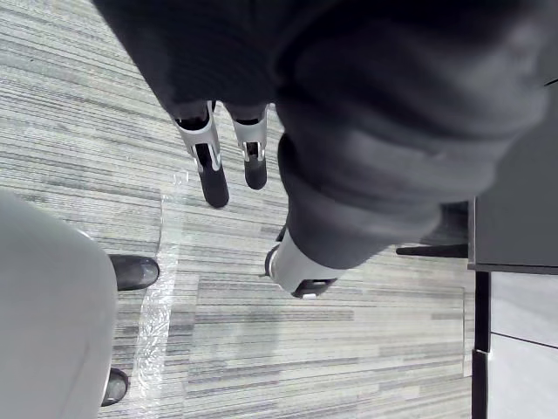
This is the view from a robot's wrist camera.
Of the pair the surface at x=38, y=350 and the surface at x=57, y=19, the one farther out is the surface at x=57, y=19.
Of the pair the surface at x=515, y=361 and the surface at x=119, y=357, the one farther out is the surface at x=515, y=361.
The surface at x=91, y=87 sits 525 mm from the camera.
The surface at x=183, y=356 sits 574 mm from the camera.
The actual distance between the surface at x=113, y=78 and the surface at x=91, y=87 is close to 46 mm.
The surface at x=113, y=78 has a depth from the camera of 543 mm.
